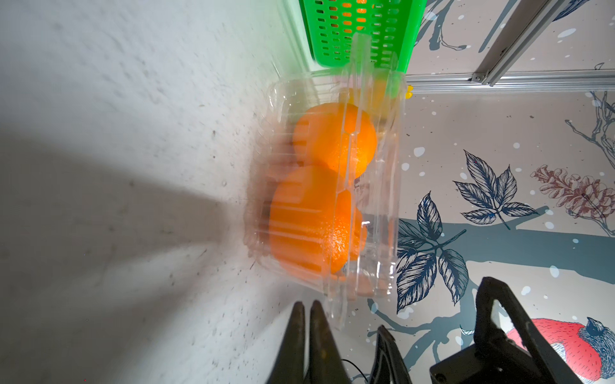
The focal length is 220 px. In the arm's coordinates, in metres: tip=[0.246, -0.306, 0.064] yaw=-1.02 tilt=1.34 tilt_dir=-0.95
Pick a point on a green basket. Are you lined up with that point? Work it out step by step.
Green basket: at (387, 19)
Spot straight below the gripper: (205, 287)
Error right in the picture ≈ 0.141 m
Error up in the picture ≈ 0.129 m
Picture right, in the arm's axes = (cos(yaw), sin(yaw)) = (cos(-1.02), sin(-1.02)) = (0.523, -0.852)
Picture up, in the arm's axes = (-sin(yaw), cos(yaw)) = (0.852, 0.523)
Move = error right × picture right + error up × picture up = 0.141 × (0.523, -0.852) + 0.129 × (0.852, 0.523) = (0.184, -0.053) m
Target = tip + move = (0.246, -0.306) + (0.184, -0.053) = (0.430, -0.359) m
Distance to move = √(0.184² + (-0.053)²) = 0.191 m
Lined up (within 0.02 m)? 0.191 ≥ 0.02, so no
